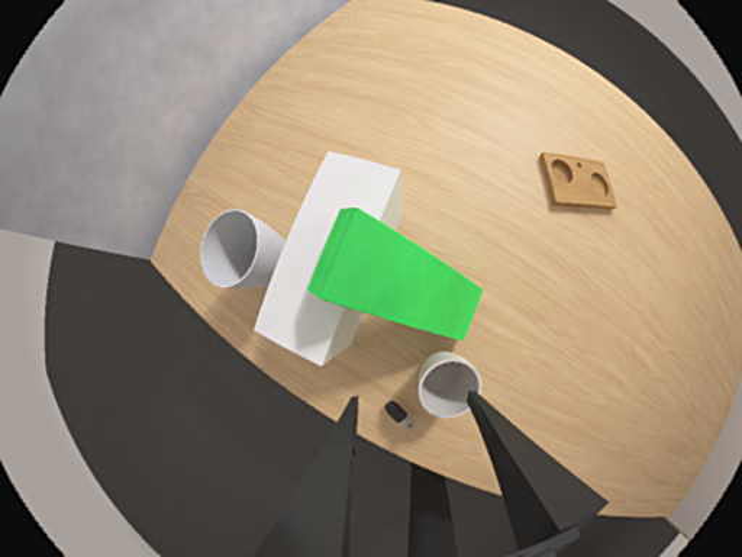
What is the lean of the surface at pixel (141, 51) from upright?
About 0 deg
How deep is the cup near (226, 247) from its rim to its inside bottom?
About 8.6 centimetres
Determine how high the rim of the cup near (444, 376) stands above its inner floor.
About 4.9 centimetres
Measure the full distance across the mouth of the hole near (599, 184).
About 3.1 centimetres
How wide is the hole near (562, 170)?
About 3.1 centimetres
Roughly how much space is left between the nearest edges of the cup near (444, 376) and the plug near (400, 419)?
About 3.1 centimetres
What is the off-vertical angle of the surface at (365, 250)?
About 43 deg
